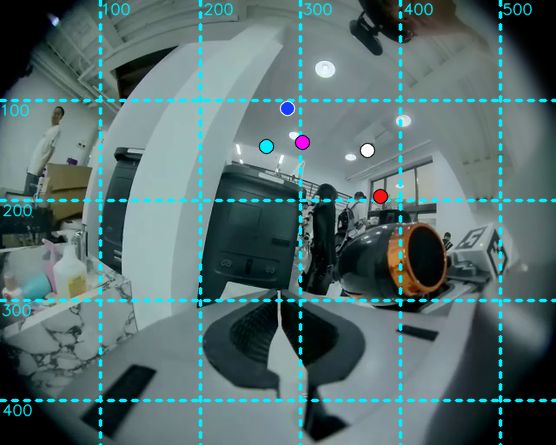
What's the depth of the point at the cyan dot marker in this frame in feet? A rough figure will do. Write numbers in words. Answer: twenty feet
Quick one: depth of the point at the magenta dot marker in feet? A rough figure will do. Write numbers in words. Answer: eighteen feet
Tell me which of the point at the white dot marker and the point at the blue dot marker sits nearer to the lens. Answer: the point at the blue dot marker
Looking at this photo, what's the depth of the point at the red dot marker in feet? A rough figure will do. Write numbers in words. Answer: eighteen feet
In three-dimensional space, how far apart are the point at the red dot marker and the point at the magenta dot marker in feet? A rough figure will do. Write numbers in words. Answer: fifteen feet
